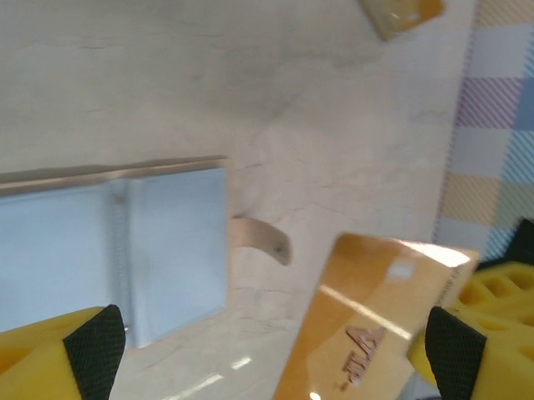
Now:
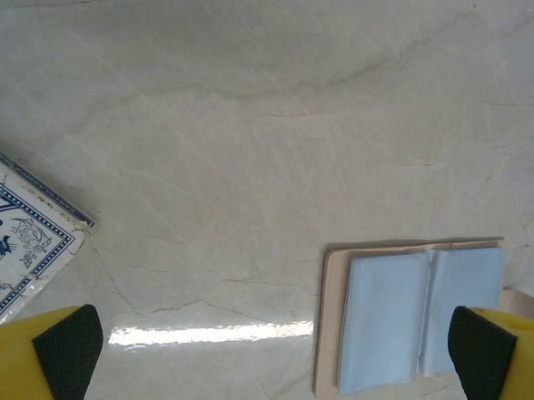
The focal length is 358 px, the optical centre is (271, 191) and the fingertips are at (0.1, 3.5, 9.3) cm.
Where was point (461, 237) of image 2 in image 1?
[167, 158]
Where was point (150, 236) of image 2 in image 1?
out of view
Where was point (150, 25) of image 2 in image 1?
out of view
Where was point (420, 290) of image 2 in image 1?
[108, 234]
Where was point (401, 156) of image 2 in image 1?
[31, 27]
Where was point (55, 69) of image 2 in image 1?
out of view
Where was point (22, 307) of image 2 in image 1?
out of view
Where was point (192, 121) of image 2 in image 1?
out of view
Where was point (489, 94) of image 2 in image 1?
out of view
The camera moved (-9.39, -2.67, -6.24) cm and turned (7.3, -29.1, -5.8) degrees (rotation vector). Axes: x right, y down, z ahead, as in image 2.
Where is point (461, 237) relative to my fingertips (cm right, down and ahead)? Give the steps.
In image 1: (167, 158)
Lens distortion: small
Without the rotation = (167, 158) rotated by (-7.3, 29.1, 5.8) degrees = (354, 204)
Shift in x = 354 - 461 = -107 px
Pixels from centre = 354 - 271 = 83 px
Depth = (focal length · move right - pixels from centre · move ahead) / shift = (358 · (-9.39) - 83 · (-6.24)) / (-107) = (-3361.62 - (-517.92)) / (-107) = -2843.7 / (-107) = 26.6 cm
Right of the camera = (x - centre x) · depth / focal length = (461 - 271) · 26.6 / 358 = 14.1 cm
Down from the camera = (y - centre y) · depth / focal length = (237 - 191) · 26.6 / 358 = 3.4 cm
From the fingertips = (right, down, depth) - fingertips = (14.1, 3.4, 26.6) - (0.1, 3.5, 9.3) = (14.0, -0.1, 17.3) cm
Would the fingertips close on that exact spot? no
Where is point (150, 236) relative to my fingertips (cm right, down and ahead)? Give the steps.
In image 1: out of view, so can't triangulate
Depth by eye ≈ 19.0 cm
Right of the camera = (x - centre x) · depth / focal length = (150 - 271) · 19.0 / 358 = -6.4 cm
Down from the camera = (y - centre y) · depth / focal length = (236 - 191) · 19.0 / 358 = 2.4 cm
From the fingertips = (right, down, depth) - fingertips = (-6.4, 2.4, 19.0) - (0.1, 3.5, 9.3) = (-6.5, -1.1, 9.7) cm
Would the fingertips close on that exact spot? no
